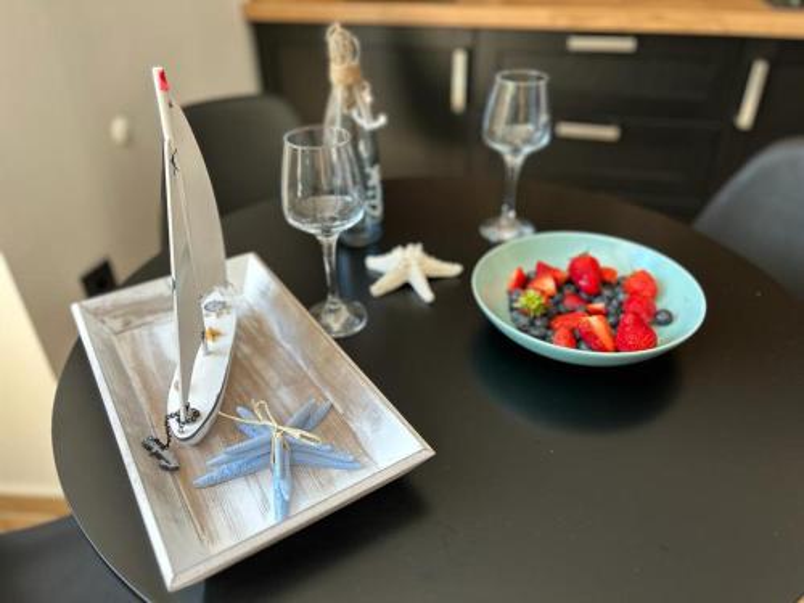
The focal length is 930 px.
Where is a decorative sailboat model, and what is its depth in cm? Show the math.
Pixel: (192, 287)
Edge pixels: (159, 68), (176, 467)
Size in pixels = √((176 - 159)² + (467 - 68)²) = 399 px
True size ≈ 31.1 cm
Depth = focal length × true size / size in pixels = 930 × 31.1 / 399 = 72.5 cm
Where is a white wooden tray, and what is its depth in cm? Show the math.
Pixel: (256, 373)
Edge pixels: (73, 312), (372, 489)
Size in pixels = √((372 - 73)² + (489 - 312)²) = 347 px
True size ≈ 27.5 cm
Depth = focal length × true size / size in pixels = 930 × 27.5 / 347 = 73.7 cm
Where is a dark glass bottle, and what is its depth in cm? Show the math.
Pixel: (357, 127)
Edge pixels: (338, 24), (373, 242)
Size in pixels = √((373 - 338)² + (242 - 24)²) = 221 px
True size ≈ 22.3 cm
Depth = focal length × true size / size in pixels = 930 × 22.3 / 221 = 93.8 cm
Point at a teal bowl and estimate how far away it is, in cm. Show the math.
Pixel: (607, 254)
Edge pixels: (471, 274), (705, 306)
Size in pixels = √((705 - 471)² + (306 - 274)²) = 236 px
True size ≈ 22.4 cm
Depth = focal length × true size / size in pixels = 930 × 22.4 / 236 = 88.3 cm
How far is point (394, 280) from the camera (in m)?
0.895
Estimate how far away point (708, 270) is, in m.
0.929
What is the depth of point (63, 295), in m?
1.207
